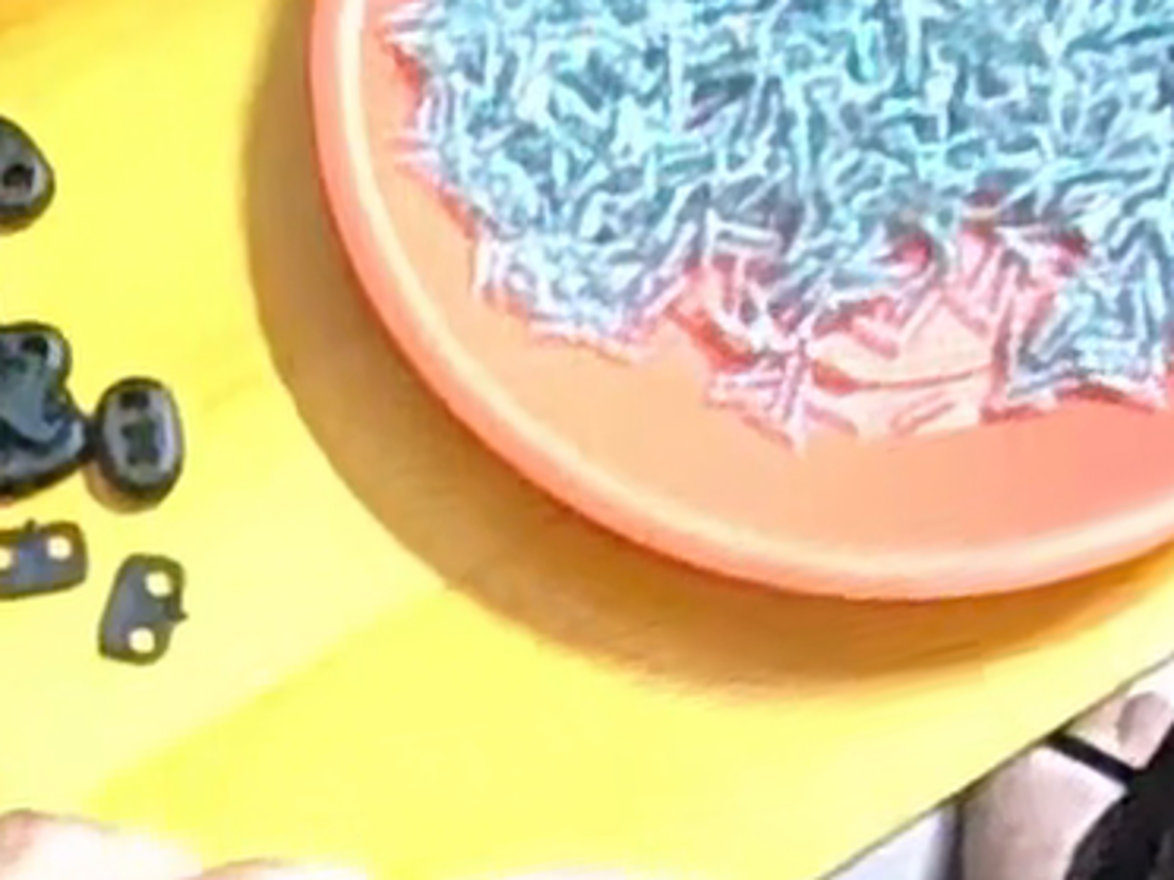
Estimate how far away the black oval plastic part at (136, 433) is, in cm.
42.4
